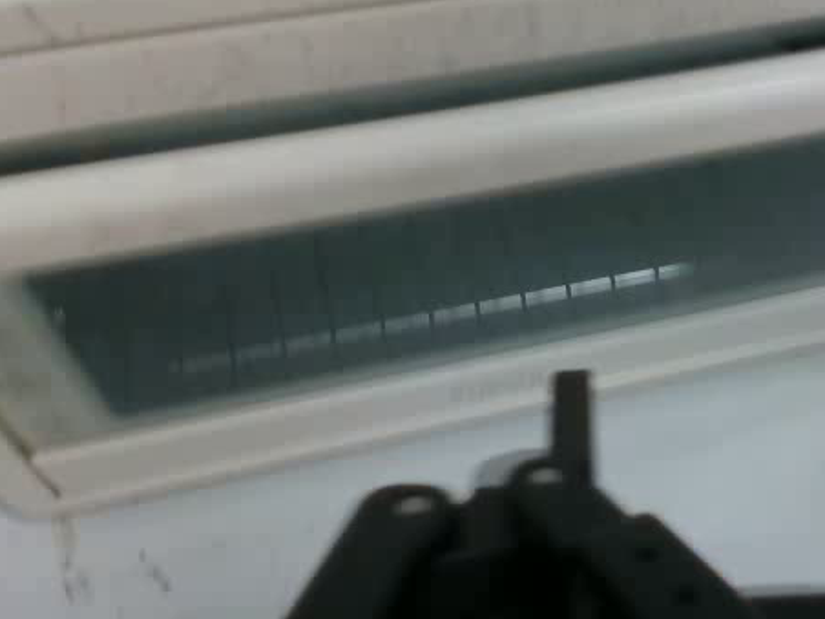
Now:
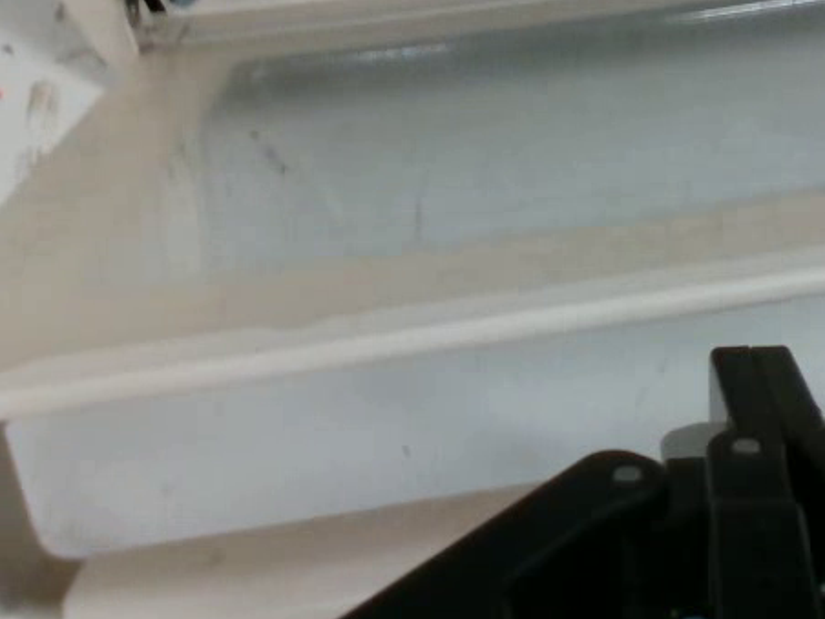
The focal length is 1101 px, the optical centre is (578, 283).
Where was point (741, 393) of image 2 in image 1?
on the gripper
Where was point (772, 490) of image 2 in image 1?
on the gripper
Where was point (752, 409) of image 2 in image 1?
on the gripper
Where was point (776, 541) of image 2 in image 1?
on the gripper
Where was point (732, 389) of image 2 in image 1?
on the gripper
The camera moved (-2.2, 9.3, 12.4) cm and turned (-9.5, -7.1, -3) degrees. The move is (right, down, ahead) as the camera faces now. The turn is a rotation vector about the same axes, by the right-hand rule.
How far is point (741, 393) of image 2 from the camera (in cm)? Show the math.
In image 1: it moves with the camera, so can't triangulate
Estimated depth ≈ 17.3 cm
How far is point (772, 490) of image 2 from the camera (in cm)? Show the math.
In image 1: it moves with the camera, so can't triangulate
Estimated depth ≈ 13.6 cm
